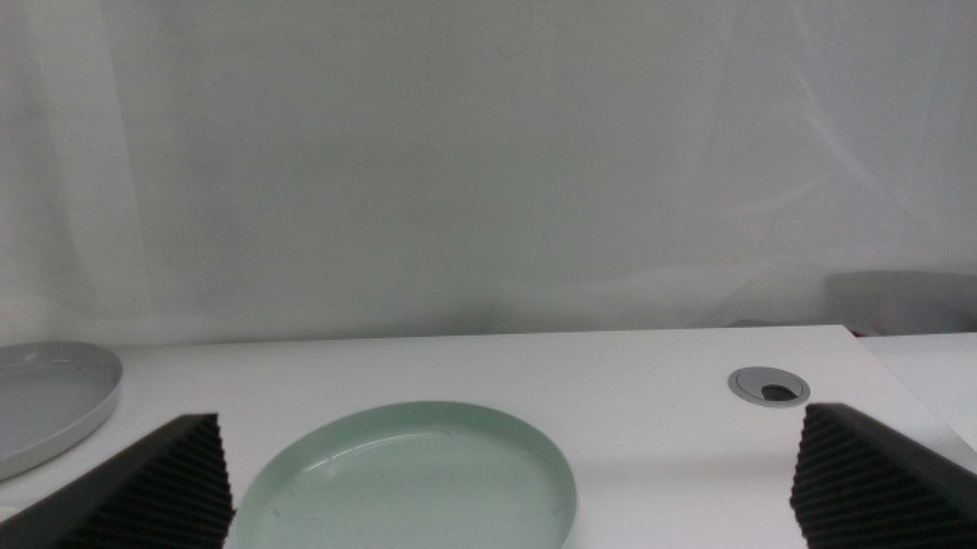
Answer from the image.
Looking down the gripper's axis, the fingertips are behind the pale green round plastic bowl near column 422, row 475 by 25.6 centimetres.
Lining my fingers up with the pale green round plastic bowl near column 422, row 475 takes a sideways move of 4.9 centimetres left.
